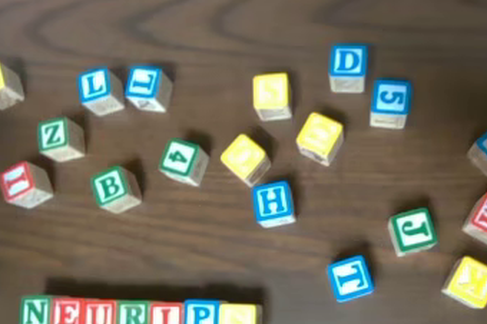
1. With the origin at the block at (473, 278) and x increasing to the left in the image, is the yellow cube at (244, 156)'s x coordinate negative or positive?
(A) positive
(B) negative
(A)
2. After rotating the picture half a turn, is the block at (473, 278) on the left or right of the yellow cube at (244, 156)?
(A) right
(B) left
(B)
